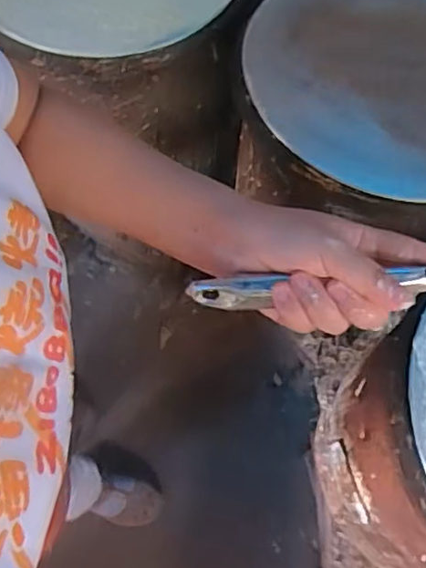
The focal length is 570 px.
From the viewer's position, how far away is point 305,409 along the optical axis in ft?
4.606

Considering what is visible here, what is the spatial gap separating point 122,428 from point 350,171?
979 millimetres

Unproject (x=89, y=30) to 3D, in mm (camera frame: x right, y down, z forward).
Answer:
(-159, -326, 709)

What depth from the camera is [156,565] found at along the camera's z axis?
127.2 centimetres

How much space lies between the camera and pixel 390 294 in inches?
12.99

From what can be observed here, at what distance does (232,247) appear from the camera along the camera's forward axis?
1.177 ft

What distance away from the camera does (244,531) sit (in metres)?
1.319

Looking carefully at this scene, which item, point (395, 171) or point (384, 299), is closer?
point (384, 299)

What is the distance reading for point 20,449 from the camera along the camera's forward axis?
35.1cm

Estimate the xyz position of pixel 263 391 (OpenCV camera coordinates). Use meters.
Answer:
(0.122, 0.255, 1.425)

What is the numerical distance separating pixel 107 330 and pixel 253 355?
1.235 ft

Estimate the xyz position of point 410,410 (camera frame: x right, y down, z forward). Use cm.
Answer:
(19.2, 12.1, 57.0)

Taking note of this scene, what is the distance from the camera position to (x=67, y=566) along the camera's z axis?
1236 mm

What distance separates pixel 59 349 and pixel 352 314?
186 millimetres

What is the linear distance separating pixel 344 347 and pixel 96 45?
25.78 inches

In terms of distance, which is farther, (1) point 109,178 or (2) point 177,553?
(2) point 177,553

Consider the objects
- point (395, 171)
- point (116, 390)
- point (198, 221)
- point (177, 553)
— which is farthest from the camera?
point (116, 390)

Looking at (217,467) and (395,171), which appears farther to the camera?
(217,467)

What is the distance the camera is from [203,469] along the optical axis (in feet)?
4.525

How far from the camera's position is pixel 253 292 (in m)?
0.350

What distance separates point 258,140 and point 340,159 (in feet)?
0.337

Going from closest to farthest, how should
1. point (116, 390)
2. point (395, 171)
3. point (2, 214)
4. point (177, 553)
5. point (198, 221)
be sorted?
point (2, 214) → point (198, 221) → point (395, 171) → point (177, 553) → point (116, 390)

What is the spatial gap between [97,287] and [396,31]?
1.041 meters
